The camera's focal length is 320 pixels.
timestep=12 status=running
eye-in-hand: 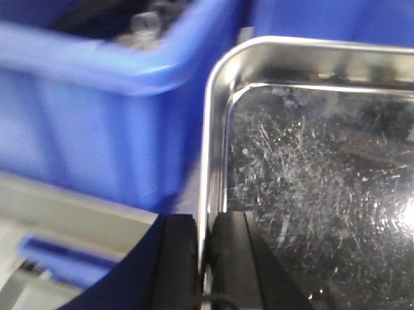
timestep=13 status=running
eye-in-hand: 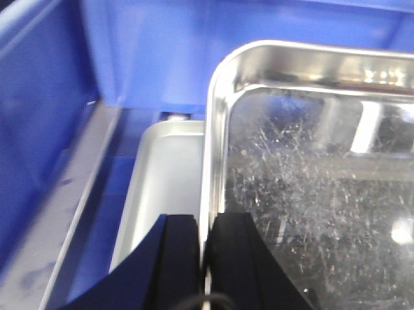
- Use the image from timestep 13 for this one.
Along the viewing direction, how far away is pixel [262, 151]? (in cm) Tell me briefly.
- Its depth is about 19.0 centimetres.
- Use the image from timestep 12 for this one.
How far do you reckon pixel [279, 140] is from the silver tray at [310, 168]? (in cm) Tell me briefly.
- Looks like 2.1 centimetres.
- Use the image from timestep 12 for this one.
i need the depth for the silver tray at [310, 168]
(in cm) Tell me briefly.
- The camera is 16.1 centimetres from the silver tray at [310, 168].
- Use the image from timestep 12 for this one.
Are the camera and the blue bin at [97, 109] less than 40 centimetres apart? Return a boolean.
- True
